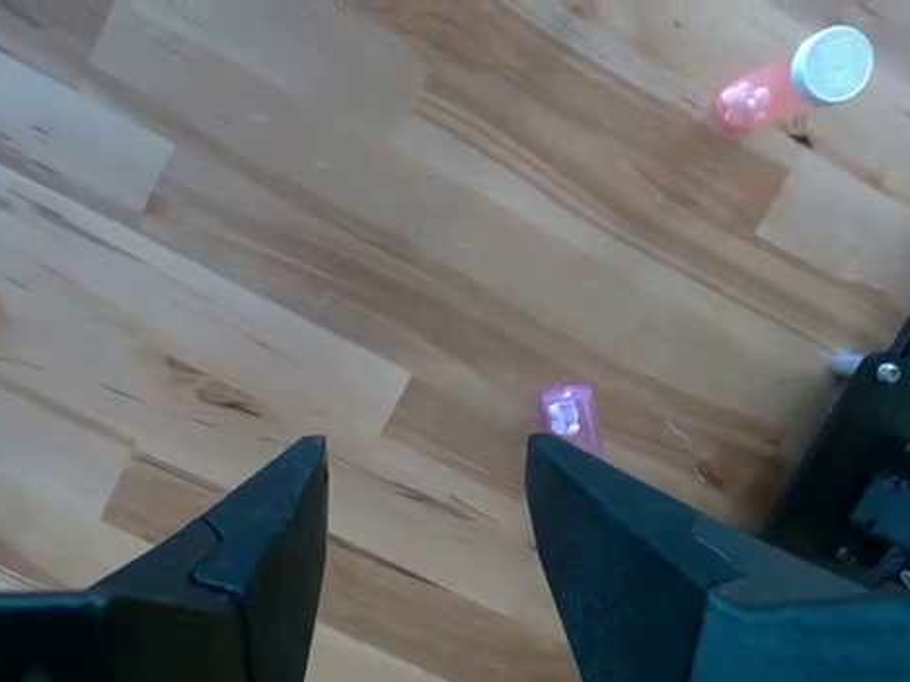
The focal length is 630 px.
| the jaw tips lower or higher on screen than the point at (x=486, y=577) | higher |
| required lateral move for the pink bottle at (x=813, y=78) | right |
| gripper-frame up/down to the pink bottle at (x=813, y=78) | 6.9 cm up |
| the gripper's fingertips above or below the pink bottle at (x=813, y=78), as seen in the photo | below |
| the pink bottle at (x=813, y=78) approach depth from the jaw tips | 15.4 cm |
